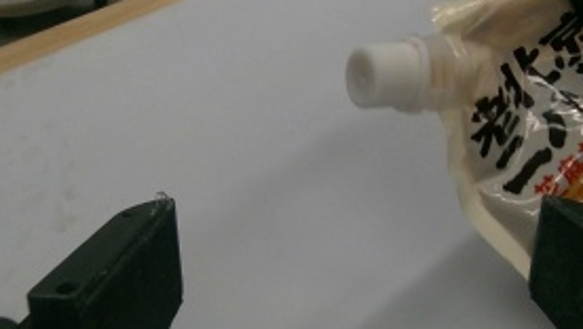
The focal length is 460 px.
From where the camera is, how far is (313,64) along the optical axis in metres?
0.326

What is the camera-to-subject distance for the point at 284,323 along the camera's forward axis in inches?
7.68

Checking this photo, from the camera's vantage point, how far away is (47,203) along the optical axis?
0.262 meters

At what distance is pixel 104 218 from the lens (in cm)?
25.0

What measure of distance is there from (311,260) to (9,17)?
193.4 cm

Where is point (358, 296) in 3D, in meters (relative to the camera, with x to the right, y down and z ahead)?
(0.030, 0.059, 0.200)

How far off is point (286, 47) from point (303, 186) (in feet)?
0.449

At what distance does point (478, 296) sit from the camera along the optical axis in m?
0.193

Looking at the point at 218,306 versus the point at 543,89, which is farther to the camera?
the point at 218,306

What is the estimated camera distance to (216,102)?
308 millimetres

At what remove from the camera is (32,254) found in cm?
23.8

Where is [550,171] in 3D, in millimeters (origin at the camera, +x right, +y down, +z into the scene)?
(85, 2, 148)

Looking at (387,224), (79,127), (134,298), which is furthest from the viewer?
(79,127)

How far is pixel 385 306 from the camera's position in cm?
19.5

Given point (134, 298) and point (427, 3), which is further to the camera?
point (427, 3)

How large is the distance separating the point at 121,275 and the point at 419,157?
0.678 ft

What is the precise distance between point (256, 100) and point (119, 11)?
0.744 ft

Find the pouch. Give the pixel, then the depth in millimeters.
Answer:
[579, 133], 149 millimeters
